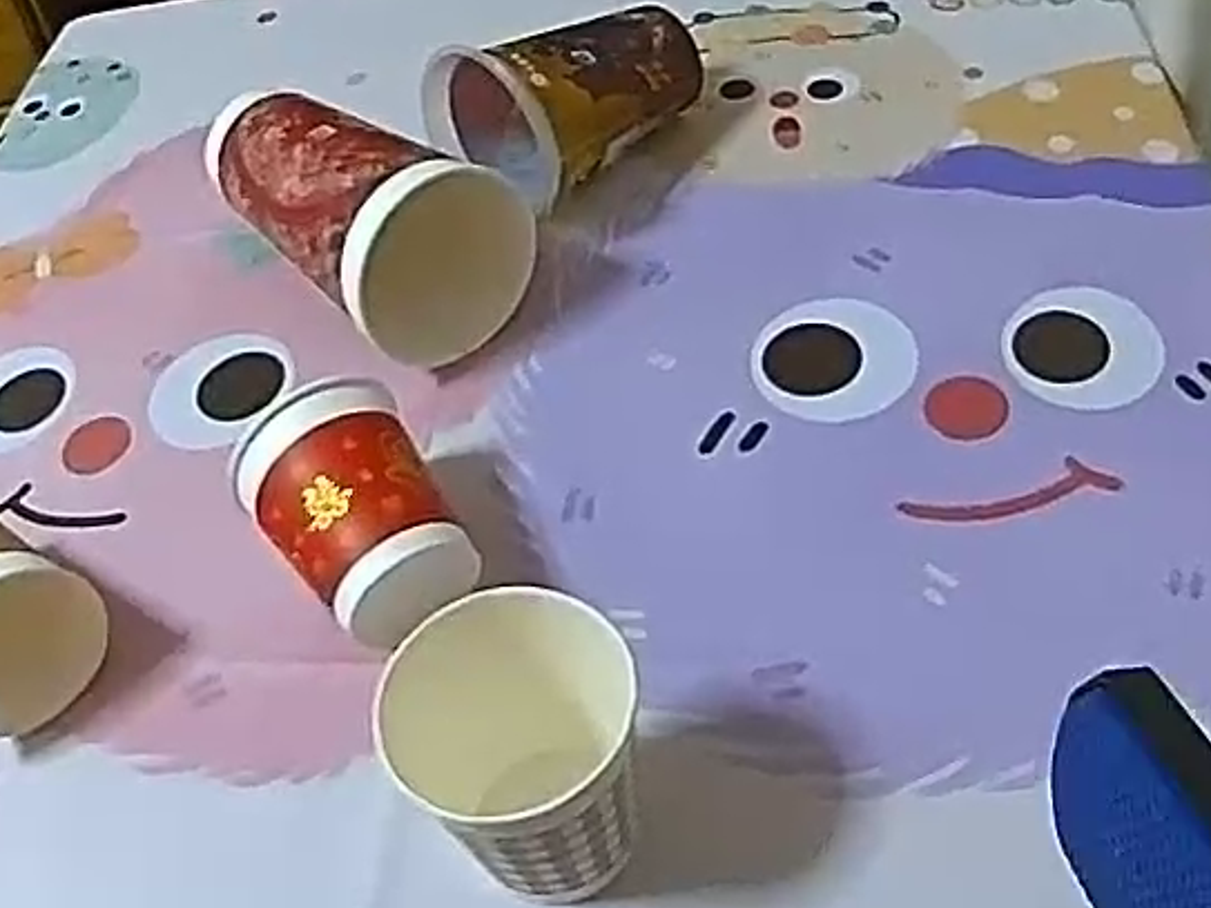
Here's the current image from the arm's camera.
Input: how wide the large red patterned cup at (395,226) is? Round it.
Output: approx. 8 centimeters
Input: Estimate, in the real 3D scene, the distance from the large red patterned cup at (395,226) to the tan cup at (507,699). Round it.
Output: approx. 23 centimeters
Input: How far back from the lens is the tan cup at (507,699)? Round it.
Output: approx. 49 centimeters
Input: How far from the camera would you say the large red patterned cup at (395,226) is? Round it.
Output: approx. 62 centimeters
